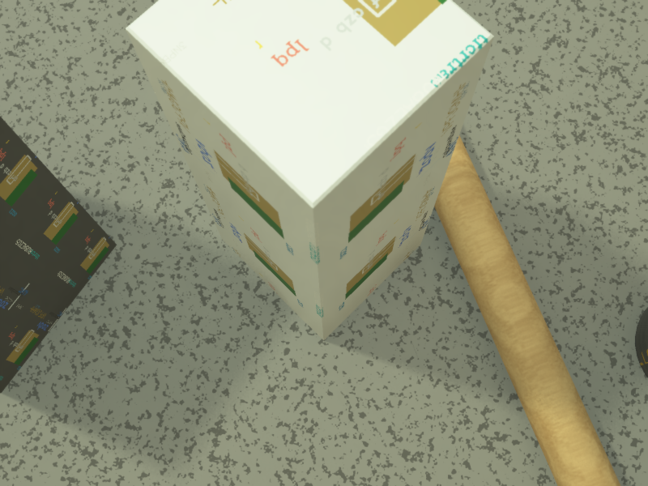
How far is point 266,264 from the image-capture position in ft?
1.20

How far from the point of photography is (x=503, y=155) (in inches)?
17.09

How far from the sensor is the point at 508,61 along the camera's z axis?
0.45 metres

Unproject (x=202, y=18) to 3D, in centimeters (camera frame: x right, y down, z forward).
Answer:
(-3.1, -5.8, 22.8)

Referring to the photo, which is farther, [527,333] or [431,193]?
[527,333]

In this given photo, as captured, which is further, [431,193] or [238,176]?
[431,193]

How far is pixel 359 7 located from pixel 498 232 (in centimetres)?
19.4

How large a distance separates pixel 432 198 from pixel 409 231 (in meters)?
0.02

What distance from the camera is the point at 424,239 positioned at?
1.388 feet

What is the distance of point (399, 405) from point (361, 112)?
0.21 meters

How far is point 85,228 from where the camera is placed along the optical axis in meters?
0.38

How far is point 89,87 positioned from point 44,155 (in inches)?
1.62

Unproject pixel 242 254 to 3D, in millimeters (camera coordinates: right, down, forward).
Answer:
(-37, 5, 405)

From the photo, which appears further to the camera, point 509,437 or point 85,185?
point 85,185

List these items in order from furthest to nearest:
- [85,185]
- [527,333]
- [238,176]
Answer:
1. [85,185]
2. [527,333]
3. [238,176]

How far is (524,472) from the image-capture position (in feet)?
1.29

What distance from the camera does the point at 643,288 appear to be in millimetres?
415

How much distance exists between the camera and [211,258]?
1.384 ft

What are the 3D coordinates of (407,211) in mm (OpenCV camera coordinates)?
(30, -12, 322)

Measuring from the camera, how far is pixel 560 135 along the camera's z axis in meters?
0.44

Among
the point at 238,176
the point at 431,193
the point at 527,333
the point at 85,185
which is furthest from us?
the point at 85,185

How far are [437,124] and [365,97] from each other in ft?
0.13

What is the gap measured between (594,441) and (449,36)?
21.9cm
